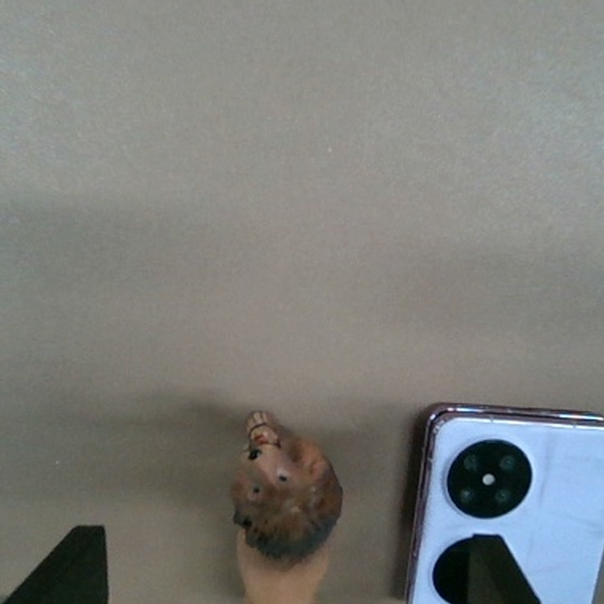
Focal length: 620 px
Work out how much the end effector should move sideways and vertically to point at the hard little lion statue located at (286, 488). [cm] Digits only. Use signs: + is right and up. (-0.2, 1.8)
For this image, determine the depth of the hard little lion statue located at (286, 488). [cm] Digits only. 17.6
